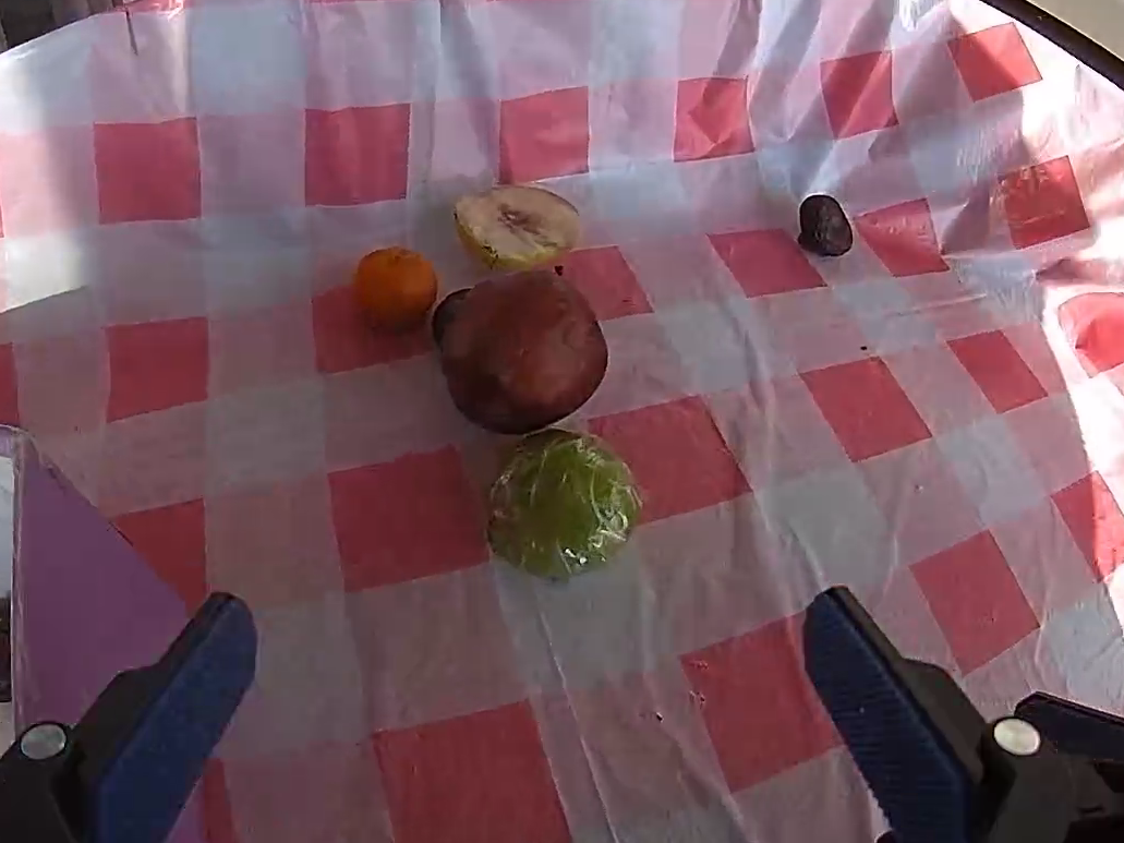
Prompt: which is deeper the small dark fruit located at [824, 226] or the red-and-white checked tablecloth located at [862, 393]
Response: small dark fruit

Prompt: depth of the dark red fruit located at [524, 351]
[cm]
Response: 24.4

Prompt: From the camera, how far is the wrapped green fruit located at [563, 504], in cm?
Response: 23.7

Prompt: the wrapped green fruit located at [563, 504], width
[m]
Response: 0.053

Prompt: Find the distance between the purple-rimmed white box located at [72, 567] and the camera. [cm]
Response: 14.3

